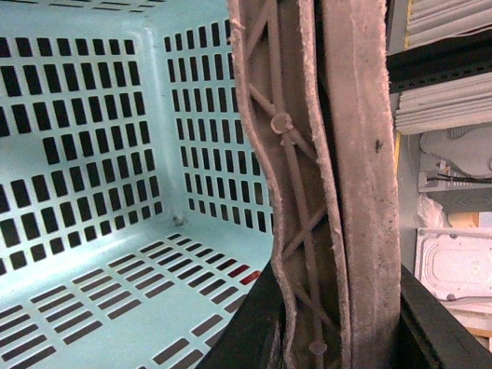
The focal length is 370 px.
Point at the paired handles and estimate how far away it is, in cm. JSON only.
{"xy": [344, 188], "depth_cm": 7.4}
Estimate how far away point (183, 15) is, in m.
0.310
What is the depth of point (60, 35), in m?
0.280
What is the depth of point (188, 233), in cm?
36.9
